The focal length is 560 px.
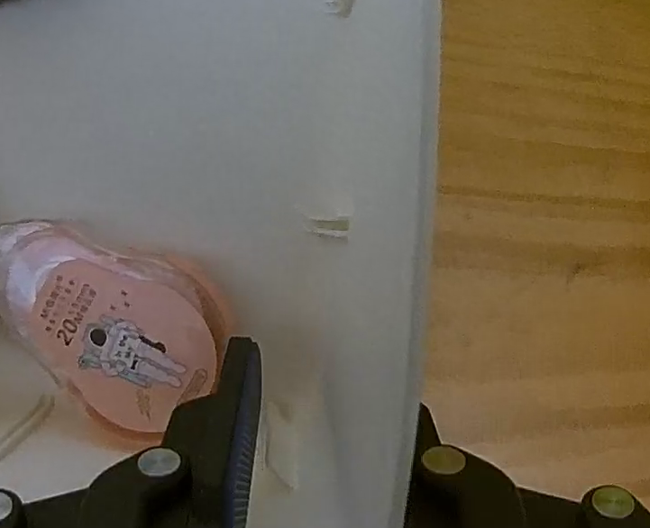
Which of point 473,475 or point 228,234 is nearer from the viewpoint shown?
point 473,475

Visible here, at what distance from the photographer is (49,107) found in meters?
0.127

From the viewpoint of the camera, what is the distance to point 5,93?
0.415 feet

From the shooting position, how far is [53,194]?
0.422 feet

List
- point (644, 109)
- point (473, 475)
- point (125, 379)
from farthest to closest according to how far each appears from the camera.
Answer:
point (644, 109)
point (125, 379)
point (473, 475)

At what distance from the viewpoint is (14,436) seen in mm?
118

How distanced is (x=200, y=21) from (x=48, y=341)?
8.6 centimetres

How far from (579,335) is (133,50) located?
0.528ft

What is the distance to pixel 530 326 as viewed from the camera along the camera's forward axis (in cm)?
17.1

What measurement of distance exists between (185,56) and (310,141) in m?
0.039

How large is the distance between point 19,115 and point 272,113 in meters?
0.068

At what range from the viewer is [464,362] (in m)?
0.171

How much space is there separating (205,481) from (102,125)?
9.3cm

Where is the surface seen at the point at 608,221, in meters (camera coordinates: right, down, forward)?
(0.095, -0.012, 0.169)

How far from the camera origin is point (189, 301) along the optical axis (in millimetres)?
121

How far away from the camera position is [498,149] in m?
0.167

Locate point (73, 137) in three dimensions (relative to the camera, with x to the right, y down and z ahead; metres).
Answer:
(-0.063, -0.031, 0.128)

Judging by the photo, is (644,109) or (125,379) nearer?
(125,379)

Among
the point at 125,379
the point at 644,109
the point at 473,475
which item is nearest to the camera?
the point at 473,475

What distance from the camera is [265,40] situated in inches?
5.02

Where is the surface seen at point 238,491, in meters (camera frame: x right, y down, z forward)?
(-0.012, 0.033, 0.075)

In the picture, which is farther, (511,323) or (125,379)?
(511,323)

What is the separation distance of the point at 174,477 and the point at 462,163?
129mm
